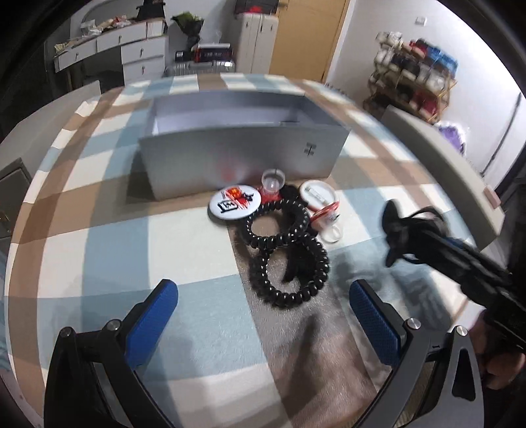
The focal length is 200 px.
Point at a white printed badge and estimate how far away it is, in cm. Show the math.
Location: (234, 201)
Edges: (209, 211), (260, 194)
Size in pixels = sqrt((260 - 209)**2 + (211 - 194)**2) = 54 px
Real size ~ 4.4 cm
Depth = focal length * real size / size in pixels = 200 * 4.4 / 54 = 16.3 cm
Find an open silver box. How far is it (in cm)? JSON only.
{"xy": [243, 158], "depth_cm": 15.6}
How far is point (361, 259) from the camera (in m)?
0.158
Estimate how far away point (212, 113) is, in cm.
19.8
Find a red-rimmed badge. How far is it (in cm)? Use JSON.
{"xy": [318, 195], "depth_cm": 18.9}
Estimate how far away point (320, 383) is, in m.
0.096
